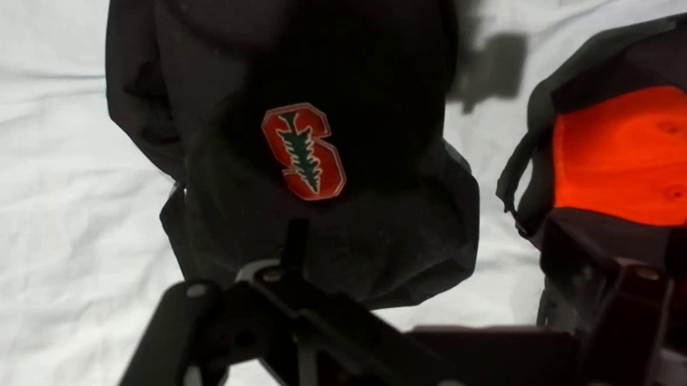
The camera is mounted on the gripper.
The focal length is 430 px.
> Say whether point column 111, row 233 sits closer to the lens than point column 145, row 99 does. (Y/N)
N
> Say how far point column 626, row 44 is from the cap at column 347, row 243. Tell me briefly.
20.6 cm
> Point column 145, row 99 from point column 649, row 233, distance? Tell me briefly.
Roughly 30.8 cm in a straight line.
